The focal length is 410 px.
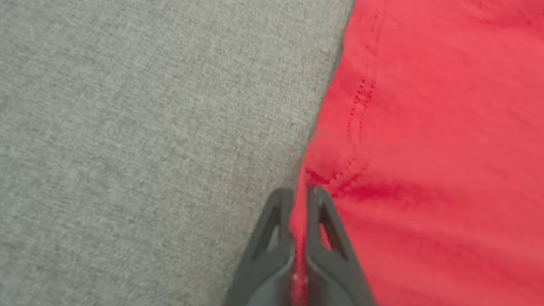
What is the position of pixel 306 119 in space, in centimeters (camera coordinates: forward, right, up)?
(15.5, 1.3, 1.3)

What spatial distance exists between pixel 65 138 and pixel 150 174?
1.07 inches

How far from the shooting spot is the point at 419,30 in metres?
0.216

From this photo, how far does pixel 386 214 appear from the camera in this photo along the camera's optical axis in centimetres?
13.9

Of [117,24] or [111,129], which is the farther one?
[117,24]

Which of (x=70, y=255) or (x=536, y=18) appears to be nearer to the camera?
(x=70, y=255)

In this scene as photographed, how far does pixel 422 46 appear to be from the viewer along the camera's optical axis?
0.208 m

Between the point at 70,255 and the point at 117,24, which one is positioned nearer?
the point at 70,255

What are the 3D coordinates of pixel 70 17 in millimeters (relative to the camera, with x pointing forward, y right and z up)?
(148, -72, 49)

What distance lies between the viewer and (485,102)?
19.8 centimetres

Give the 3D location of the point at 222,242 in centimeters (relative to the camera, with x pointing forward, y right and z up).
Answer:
(12.1, -1.5, -2.7)

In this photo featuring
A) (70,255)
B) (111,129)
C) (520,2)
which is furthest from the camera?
(520,2)

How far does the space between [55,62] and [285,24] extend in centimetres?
9.6

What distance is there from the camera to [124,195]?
119mm

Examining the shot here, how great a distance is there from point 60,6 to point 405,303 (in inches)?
6.23

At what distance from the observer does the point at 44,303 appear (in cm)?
10.0

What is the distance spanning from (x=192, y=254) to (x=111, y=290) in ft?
0.077

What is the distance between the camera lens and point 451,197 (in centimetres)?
15.2

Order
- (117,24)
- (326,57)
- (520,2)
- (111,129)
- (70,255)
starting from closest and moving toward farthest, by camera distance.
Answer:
(70,255), (111,129), (117,24), (326,57), (520,2)

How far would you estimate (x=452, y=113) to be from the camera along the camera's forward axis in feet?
0.602

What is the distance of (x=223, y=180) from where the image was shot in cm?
13.1

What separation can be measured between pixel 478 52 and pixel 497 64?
13 mm

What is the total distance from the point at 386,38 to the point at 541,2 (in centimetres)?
16.0
